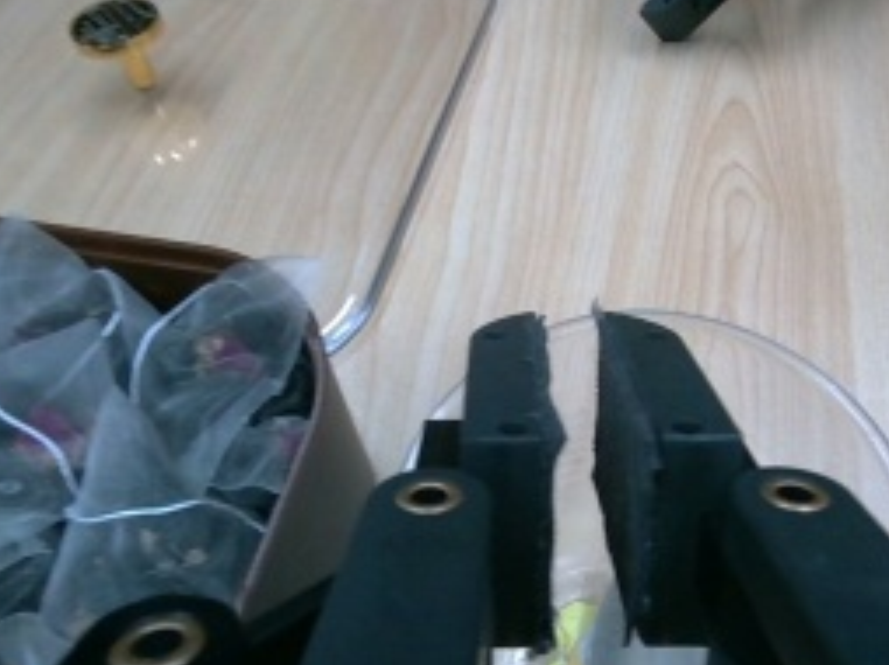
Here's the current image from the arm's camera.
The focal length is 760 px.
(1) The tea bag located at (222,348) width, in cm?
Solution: 3.9 centimeters
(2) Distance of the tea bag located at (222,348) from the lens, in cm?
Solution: 16.1 centimeters
